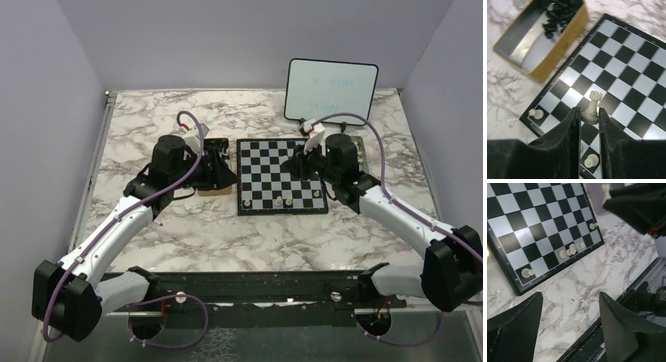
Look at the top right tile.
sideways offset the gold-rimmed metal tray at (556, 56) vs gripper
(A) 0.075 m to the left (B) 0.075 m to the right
(A) 0.075 m to the left
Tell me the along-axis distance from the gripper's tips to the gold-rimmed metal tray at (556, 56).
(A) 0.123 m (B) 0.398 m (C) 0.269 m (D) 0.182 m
(D) 0.182 m
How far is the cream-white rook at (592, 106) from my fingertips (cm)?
1.3 cm
